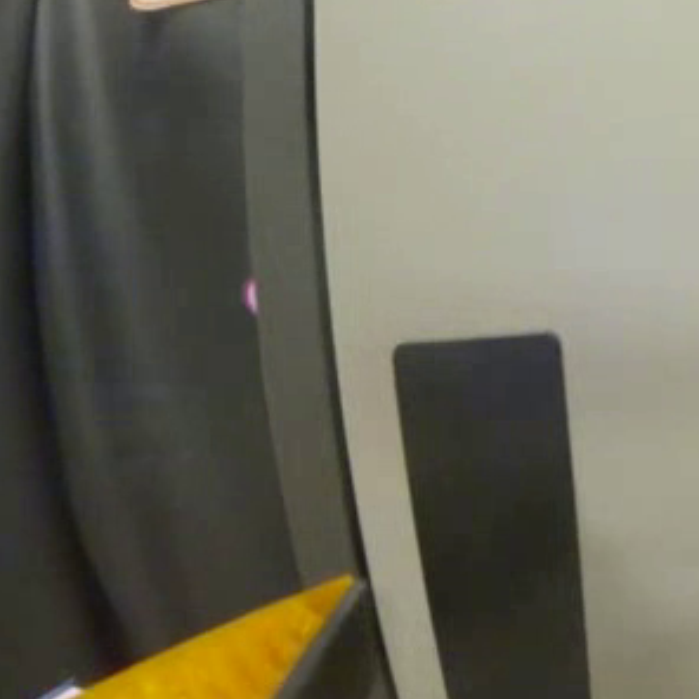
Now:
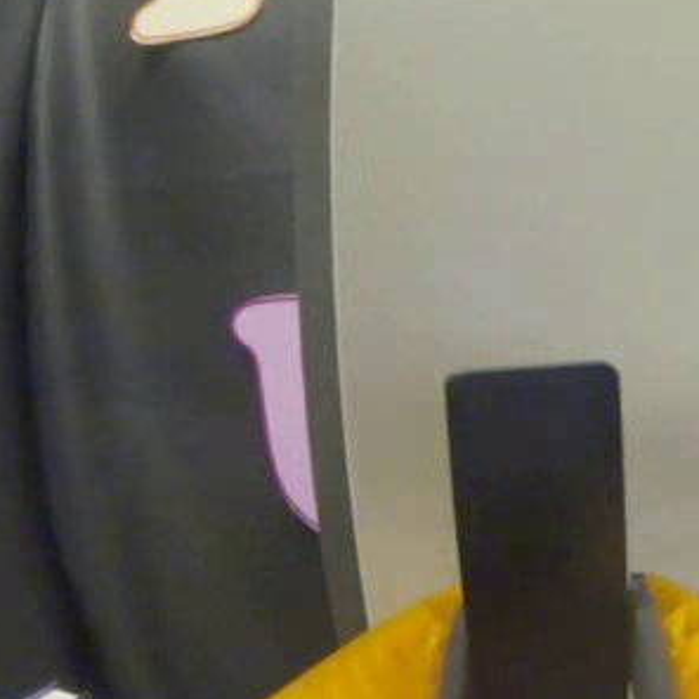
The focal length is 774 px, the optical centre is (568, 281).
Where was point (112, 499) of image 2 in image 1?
[132, 484]
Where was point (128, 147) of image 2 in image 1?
[133, 118]
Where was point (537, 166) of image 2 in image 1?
[550, 114]
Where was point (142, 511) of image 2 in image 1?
[163, 495]
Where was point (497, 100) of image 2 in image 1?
[498, 35]
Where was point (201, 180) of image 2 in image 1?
[210, 150]
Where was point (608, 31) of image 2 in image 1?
out of view
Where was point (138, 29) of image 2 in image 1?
out of view
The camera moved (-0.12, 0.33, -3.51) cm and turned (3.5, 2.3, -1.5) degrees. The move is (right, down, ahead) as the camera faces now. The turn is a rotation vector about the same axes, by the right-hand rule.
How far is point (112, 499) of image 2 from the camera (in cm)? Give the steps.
Same point in image 1: (132, 484)
Lens distortion: too large to triangulate
Depth ≈ 62.8 cm
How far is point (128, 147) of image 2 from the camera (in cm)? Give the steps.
Same point in image 1: (133, 118)
Lens distortion: too large to triangulate
Depth ≈ 68.5 cm
